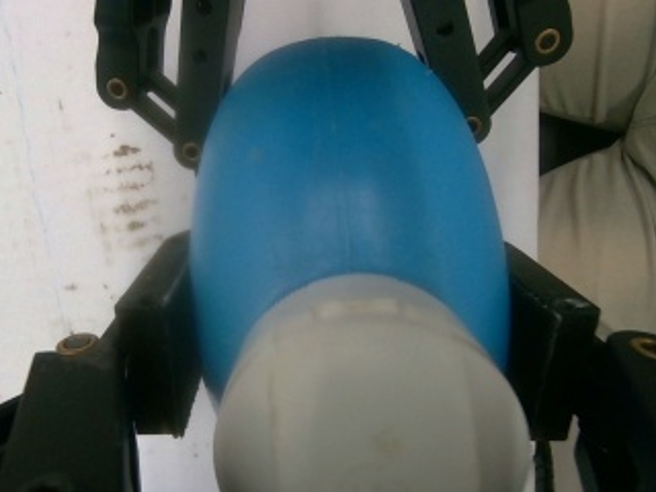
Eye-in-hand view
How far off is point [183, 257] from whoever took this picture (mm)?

Point [183, 257] sits about 88 millimeters away.

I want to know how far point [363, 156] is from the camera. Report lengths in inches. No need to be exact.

Roughly 3 inches.

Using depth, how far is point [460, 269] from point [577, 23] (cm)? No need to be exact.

They're about 39 centimeters apart.

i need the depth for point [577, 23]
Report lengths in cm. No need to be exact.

Roughly 38 centimeters.

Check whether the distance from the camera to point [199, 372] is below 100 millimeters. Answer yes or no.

yes

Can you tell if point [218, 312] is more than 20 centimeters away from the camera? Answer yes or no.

no

